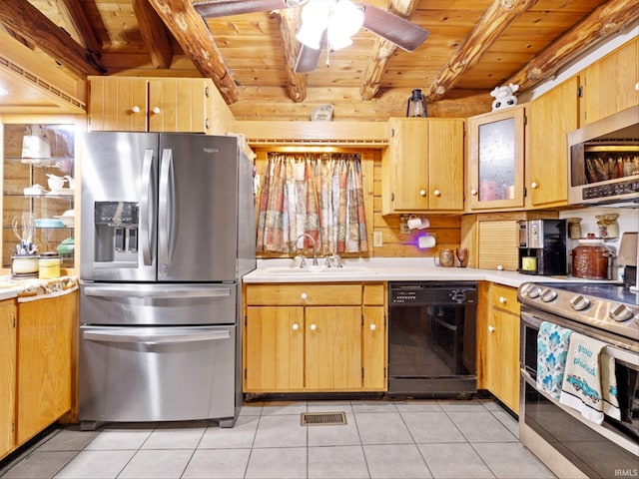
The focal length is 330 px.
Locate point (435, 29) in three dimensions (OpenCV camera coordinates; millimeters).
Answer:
(816, -1475, 2338)

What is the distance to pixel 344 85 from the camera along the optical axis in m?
2.92

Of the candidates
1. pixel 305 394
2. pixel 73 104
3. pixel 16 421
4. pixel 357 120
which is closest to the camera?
pixel 16 421

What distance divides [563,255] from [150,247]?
269 centimetres

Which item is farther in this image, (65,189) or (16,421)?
(65,189)

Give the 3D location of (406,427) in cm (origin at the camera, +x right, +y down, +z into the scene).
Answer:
(53, 114, 201)

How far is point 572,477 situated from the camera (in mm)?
1471

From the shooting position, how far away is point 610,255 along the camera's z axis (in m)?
2.02

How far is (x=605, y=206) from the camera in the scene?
1.94 m

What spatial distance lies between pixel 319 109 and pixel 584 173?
1.92 metres

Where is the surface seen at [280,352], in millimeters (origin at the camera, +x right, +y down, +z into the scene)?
(-266, 765, 2248)

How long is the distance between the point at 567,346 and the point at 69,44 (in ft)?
11.5

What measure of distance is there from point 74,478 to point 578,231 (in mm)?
3267

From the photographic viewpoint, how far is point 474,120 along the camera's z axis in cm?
258

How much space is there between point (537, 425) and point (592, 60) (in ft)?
7.47

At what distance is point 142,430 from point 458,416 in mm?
1959

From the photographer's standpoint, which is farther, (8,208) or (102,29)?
(102,29)

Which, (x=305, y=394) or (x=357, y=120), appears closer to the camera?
(x=305, y=394)

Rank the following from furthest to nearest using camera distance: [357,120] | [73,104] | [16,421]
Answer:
[357,120] > [73,104] > [16,421]

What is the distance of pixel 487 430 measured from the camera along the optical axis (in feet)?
6.50

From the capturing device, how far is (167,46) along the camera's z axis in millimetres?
2678

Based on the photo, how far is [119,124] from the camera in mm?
2104

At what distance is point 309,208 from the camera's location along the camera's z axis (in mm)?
2832
